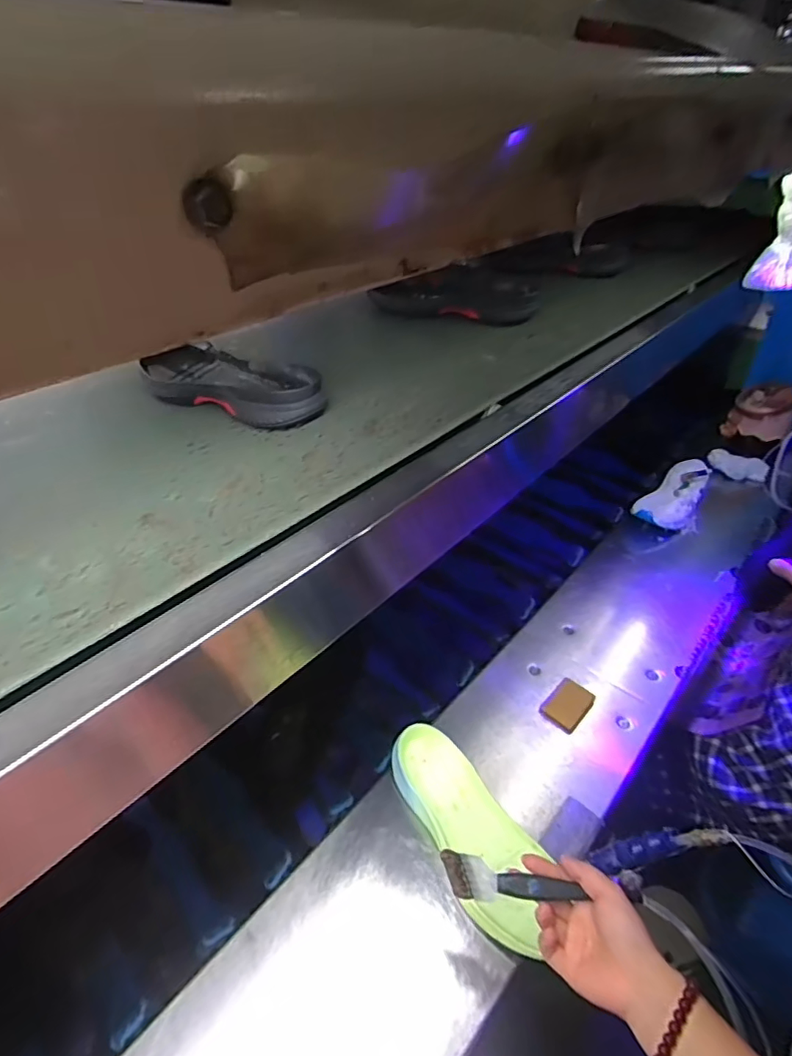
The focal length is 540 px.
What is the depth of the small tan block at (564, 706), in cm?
79.8
